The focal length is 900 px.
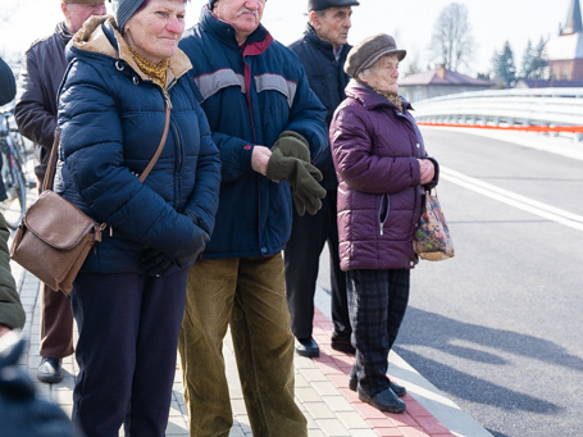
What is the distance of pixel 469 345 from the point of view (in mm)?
6535

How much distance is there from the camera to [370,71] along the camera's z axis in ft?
16.6

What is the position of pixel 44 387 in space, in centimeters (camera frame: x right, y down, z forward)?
(-145, 99, 519)

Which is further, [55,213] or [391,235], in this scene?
[391,235]

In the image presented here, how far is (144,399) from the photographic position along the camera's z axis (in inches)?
147

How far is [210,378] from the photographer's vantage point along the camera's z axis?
13.9 ft

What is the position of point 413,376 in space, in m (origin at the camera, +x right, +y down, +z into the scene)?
(0.77, 1.00, 5.78)

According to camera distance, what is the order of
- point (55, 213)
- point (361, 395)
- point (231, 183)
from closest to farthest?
1. point (55, 213)
2. point (231, 183)
3. point (361, 395)

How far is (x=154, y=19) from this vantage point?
137 inches

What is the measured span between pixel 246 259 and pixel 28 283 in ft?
14.1

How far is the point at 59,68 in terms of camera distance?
18.0 ft

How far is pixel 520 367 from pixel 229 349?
6.38ft

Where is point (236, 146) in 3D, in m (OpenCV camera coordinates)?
(-0.26, -0.34, 4.20)

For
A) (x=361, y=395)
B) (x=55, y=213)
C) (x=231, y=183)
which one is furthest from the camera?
(x=361, y=395)

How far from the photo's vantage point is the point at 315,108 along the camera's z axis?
4.75 meters

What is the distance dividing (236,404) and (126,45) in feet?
8.28

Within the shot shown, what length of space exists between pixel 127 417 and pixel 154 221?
3.12ft

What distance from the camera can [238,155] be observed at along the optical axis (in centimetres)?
420

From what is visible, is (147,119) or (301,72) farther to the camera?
(301,72)

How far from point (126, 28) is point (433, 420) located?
2.79 meters

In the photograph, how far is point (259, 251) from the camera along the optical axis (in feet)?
14.1

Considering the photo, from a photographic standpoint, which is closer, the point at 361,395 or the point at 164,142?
the point at 164,142

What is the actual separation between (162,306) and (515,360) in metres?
3.29
